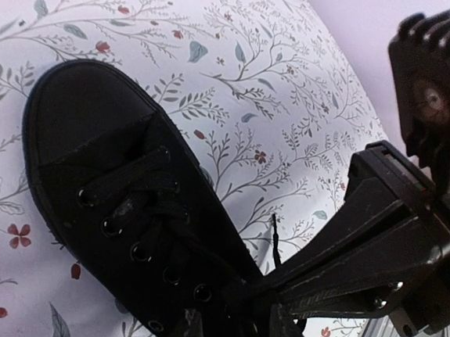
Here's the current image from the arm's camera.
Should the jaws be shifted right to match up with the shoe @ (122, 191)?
Nope
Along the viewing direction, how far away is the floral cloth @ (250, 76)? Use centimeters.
The floral cloth sits about 26.4cm away.
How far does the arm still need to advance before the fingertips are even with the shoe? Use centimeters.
Estimated 3.0cm.
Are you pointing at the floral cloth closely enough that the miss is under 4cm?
Nope
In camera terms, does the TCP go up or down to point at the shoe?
It has to go up to point at the shoe.
